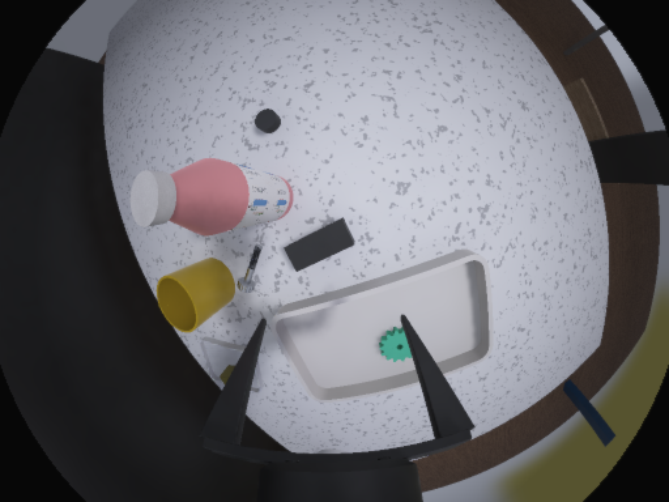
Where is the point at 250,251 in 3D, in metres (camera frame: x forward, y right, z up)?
(0.276, -0.112, -0.001)

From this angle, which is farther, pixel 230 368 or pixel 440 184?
pixel 230 368

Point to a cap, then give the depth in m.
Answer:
(268, 120), 0.221 m

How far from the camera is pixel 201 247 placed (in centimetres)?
28.6

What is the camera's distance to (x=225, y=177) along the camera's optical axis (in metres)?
0.124

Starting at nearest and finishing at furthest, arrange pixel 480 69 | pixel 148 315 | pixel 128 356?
1. pixel 480 69
2. pixel 128 356
3. pixel 148 315

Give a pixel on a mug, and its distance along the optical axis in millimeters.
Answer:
[203,290], 223 millimeters

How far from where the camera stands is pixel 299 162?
245 mm

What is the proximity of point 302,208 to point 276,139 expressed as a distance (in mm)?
95

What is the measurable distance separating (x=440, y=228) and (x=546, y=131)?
0.830ft

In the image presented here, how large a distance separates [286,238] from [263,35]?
32.0cm

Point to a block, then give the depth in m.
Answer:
[319, 245], 0.238 m

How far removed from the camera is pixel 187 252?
0.292 metres

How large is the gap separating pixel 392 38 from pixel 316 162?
8.48 inches

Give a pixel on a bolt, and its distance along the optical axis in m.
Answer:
(246, 281), 0.268 m

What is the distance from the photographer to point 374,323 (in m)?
0.273

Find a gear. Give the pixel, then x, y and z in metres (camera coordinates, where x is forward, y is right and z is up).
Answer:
(395, 345), at (0.264, 0.080, -0.125)

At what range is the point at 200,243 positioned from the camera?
28.5 cm

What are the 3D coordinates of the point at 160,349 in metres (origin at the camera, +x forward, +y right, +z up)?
(0.389, -0.438, -0.248)

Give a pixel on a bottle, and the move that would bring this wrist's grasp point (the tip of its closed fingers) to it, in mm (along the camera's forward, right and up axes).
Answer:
(209,196), offset (-28, -74, 79)

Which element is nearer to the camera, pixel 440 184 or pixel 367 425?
pixel 440 184

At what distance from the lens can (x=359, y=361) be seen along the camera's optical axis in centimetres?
28.9

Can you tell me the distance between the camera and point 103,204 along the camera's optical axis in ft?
1.189
